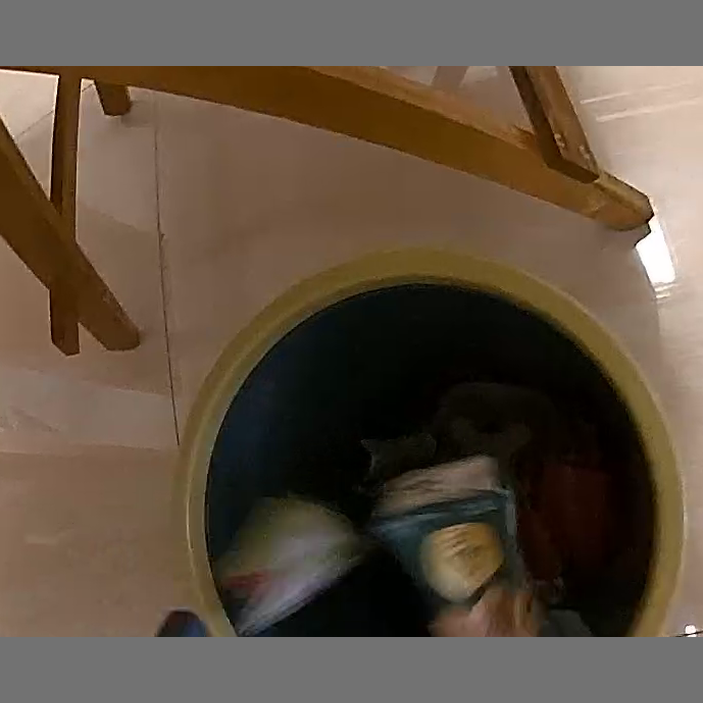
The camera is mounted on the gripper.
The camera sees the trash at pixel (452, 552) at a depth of 30.0 centimetres.
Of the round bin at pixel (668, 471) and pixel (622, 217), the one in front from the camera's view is the round bin at pixel (668, 471).
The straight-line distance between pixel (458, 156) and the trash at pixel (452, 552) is 21.1 centimetres.
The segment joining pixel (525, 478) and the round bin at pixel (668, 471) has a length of 20.8 centimetres.
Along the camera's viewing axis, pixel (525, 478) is 41.4 centimetres out.
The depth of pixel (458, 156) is 32.7 centimetres.
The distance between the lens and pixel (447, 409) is 45.0 centimetres.
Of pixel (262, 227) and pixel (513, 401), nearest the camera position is pixel (513, 401).
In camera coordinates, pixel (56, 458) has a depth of 67.1 centimetres.
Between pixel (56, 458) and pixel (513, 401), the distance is 52.9 centimetres.
